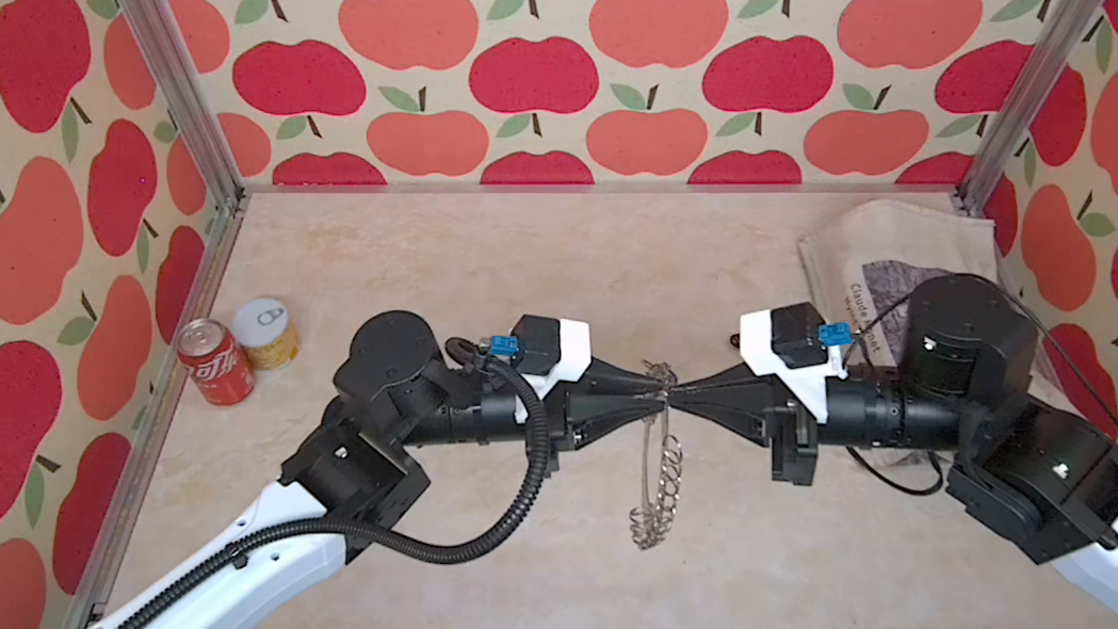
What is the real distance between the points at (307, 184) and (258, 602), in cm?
89.8
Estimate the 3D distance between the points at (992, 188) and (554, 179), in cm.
69.7
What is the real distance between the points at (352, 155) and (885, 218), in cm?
80.7
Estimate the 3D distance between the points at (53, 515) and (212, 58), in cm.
62.0
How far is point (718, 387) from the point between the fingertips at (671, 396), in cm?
3.8
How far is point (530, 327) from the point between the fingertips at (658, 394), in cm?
10.9
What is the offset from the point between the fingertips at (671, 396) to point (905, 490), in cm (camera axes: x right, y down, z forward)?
17.1, 6.9, -0.3
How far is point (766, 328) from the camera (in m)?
0.480
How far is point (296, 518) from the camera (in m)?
0.491
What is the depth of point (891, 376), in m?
0.527
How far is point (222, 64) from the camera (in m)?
1.113
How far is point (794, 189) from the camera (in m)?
1.267
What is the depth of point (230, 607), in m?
0.468
